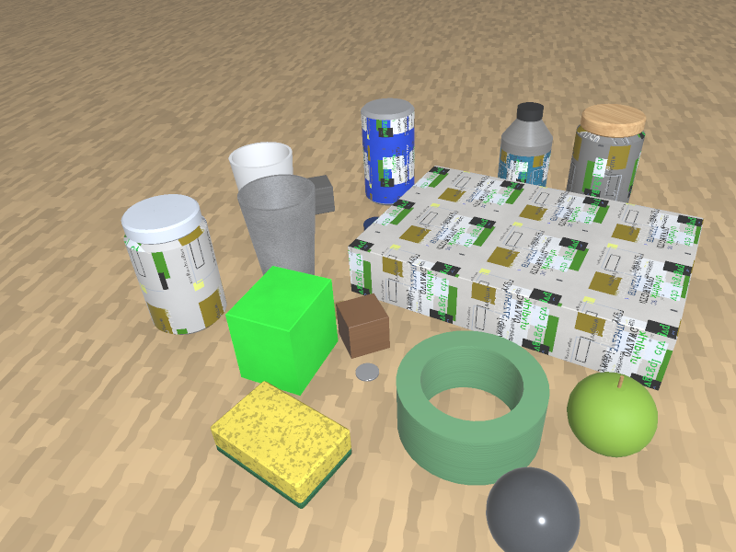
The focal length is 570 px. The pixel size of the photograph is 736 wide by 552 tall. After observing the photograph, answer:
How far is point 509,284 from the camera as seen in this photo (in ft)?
1.645

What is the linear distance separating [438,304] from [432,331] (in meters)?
0.026

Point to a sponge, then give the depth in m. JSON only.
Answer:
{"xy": [282, 442], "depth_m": 0.412}

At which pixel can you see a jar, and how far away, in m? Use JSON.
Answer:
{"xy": [606, 152], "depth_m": 0.600}

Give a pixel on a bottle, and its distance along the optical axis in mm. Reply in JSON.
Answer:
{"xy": [526, 147], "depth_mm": 669}

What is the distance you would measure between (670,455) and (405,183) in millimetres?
435

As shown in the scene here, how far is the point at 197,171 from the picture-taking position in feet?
2.819

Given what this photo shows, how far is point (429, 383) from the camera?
46.2cm

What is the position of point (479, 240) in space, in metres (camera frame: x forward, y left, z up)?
(0.561, -0.110, 0.035)

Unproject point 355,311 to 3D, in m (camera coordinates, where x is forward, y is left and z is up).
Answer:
(0.514, 0.011, -0.032)

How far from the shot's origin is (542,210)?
1.977ft

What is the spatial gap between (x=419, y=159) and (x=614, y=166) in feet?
1.030

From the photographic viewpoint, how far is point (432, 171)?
689 millimetres

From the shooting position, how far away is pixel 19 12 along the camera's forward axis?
198.4 cm

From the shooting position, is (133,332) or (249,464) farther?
(133,332)

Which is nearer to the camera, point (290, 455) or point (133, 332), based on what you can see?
point (290, 455)

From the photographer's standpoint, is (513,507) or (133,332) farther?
(133,332)

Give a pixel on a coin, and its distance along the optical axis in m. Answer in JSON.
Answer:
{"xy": [367, 372], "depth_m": 0.501}

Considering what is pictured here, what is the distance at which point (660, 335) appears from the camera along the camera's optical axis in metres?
0.442

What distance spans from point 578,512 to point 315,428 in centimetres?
18.6

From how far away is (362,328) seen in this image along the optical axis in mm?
503
